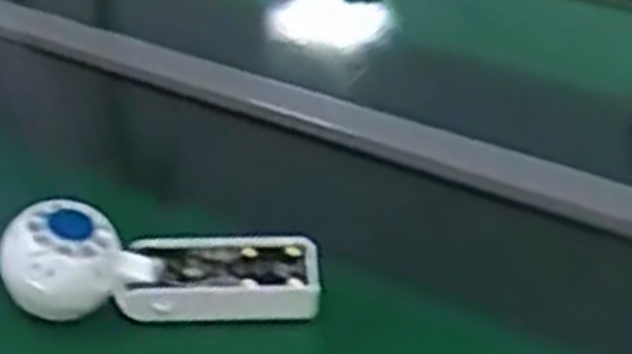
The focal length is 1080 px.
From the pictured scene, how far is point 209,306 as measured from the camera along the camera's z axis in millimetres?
595

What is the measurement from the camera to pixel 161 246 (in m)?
0.62

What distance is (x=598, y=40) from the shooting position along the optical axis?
1.12 metres

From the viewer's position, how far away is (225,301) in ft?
1.95

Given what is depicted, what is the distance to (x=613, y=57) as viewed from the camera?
3.725 feet

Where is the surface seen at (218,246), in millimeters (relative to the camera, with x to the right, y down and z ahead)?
(-56, 40, 619)

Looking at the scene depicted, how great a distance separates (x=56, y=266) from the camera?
56.9 centimetres

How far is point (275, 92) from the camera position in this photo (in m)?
0.85

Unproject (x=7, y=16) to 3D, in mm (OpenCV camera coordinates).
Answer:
(-271, -141, 943)

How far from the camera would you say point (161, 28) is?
1.22 m

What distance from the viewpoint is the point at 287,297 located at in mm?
597
